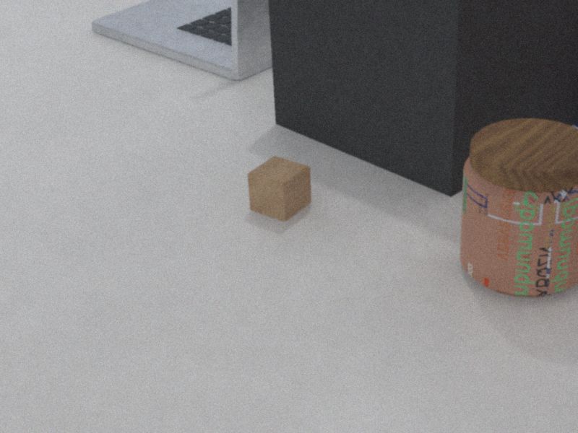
Q1. Does the jar seen at (522, 208) lie farther from the camera than the cube seen at (279, 188)? Answer yes or no.
A1. no

Q2. Give an estimate of the distance between point (89, 168) and the jar seen at (522, 208).
A2. roughly 390 millimeters

Q3. Depth ordering question: point (487, 217) in front of point (264, 62) relative to the camera? Answer yes or no.
A3. yes

Q4. Camera-wise, point (468, 255) or point (89, 168), which is closer?
A4. point (468, 255)

Q5. Is distance camera to point (357, 14) smaller than 500 millimeters? Answer yes or no.
A5. no

